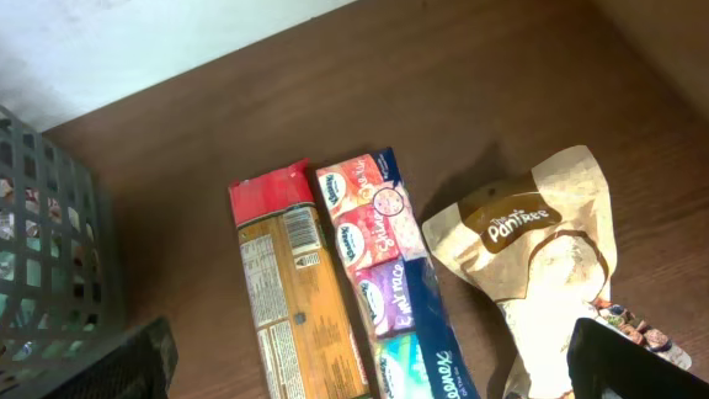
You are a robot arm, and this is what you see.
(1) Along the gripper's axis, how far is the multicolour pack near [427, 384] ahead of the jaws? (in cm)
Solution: approximately 12.5 cm
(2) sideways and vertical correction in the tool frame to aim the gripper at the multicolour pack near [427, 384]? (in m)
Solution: right: 0.037 m, then down: 0.168 m
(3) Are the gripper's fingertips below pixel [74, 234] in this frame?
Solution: yes
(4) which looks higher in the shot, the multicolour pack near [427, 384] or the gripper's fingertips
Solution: the gripper's fingertips
